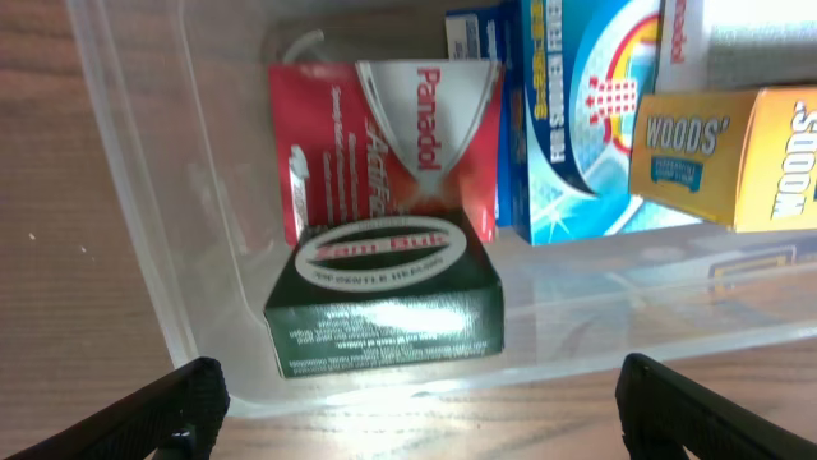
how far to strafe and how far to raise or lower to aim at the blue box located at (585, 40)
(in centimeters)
right 6.8; up 6.8
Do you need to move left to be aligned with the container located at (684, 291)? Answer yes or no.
no
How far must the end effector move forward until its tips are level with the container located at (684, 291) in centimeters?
11.3
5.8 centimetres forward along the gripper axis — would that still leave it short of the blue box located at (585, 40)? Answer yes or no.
yes
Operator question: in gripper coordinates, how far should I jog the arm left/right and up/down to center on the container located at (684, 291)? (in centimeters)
right 14.6; down 5.3
